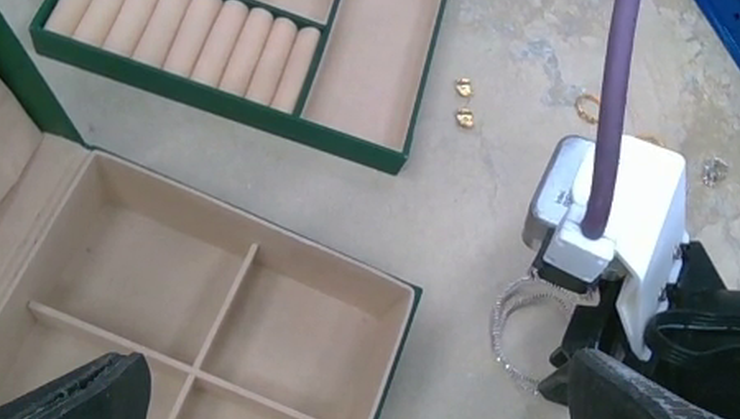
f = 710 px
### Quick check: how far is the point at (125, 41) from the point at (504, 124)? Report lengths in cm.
about 23.5 centimeters

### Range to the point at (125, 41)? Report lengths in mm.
about 398 millimeters

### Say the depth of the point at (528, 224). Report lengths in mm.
about 245 millimeters

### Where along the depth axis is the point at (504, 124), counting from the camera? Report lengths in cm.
about 46.4 centimeters

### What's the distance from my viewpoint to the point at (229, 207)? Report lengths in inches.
about 13.2 inches

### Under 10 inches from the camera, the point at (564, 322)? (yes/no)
no

